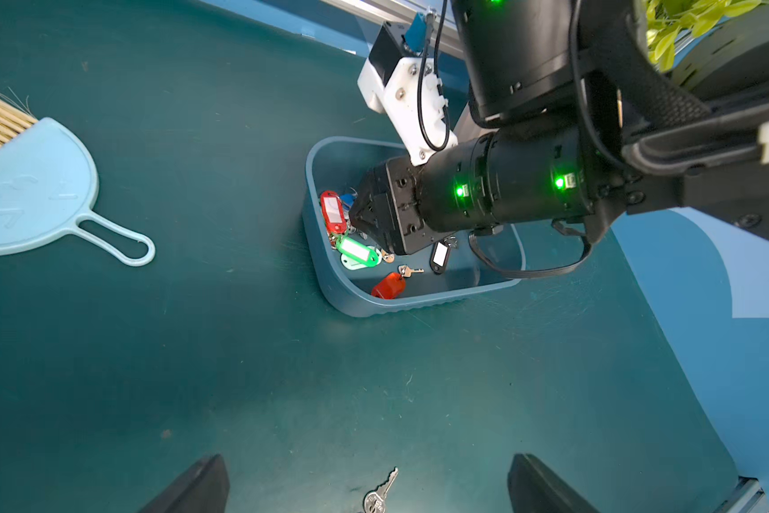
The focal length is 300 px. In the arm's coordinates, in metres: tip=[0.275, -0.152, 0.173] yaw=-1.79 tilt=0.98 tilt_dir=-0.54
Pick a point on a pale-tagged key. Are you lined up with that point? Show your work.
Pale-tagged key: at (375, 499)
Where the gripper would land if lowered vertically: (280, 444)
Gap right in the image ~ 0.078 m
Gap up in the image ~ -0.039 m
Image right, in the arm's axes = (cos(yaw), sin(yaw)) = (cos(-1.79), sin(-1.79)) = (-0.217, -0.976)
Image up, in the arm's axes = (-sin(yaw), cos(yaw)) = (0.976, -0.217)
Move = gap right * image right + gap up * image up = 0.078 * (-0.217, -0.976) + (-0.039) * (0.976, -0.217) = (-0.055, -0.068) m
Target = tip + move = (0.275, -0.152) + (-0.055, -0.068) = (0.220, -0.220) m
Length of the move = sqrt((-0.055)**2 + (-0.068)**2) = 0.087 m
Lined up (within 0.02 m)? 0.087 >= 0.02, so no
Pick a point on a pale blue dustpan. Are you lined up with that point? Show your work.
Pale blue dustpan: at (21, 199)
Where the gripper would land if lowered vertically: (280, 444)
Gap right in the image ~ -0.198 m
Gap up in the image ~ 0.148 m
Image right, in the arm's axes = (cos(yaw), sin(yaw)) = (cos(-1.79), sin(-1.79)) = (-0.217, -0.976)
Image up, in the arm's axes = (-sin(yaw), cos(yaw)) = (0.976, -0.217)
Move = gap right * image right + gap up * image up = -0.198 * (-0.217, -0.976) + 0.148 * (0.976, -0.217) = (0.187, 0.161) m
Target = tip + move = (0.275, -0.152) + (0.187, 0.161) = (0.462, 0.009) m
Length of the move = sqrt(0.187**2 + 0.161**2) = 0.247 m
Lined up (within 0.02 m)? 0.247 >= 0.02, so no
